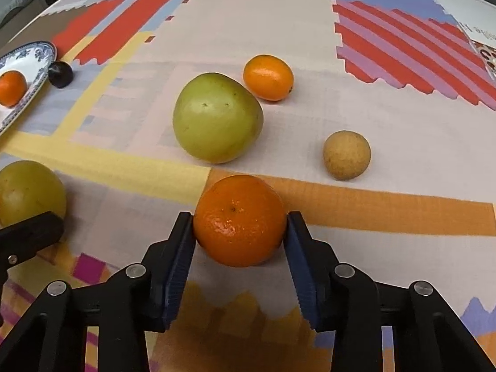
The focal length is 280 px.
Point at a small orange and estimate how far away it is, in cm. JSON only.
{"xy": [241, 217], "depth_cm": 10.0}
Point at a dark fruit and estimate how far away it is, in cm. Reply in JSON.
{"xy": [60, 72], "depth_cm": 21.7}
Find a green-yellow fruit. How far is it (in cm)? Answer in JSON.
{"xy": [25, 189], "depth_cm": 10.9}
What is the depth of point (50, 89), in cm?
22.8
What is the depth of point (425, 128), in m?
0.167
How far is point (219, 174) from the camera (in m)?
0.157
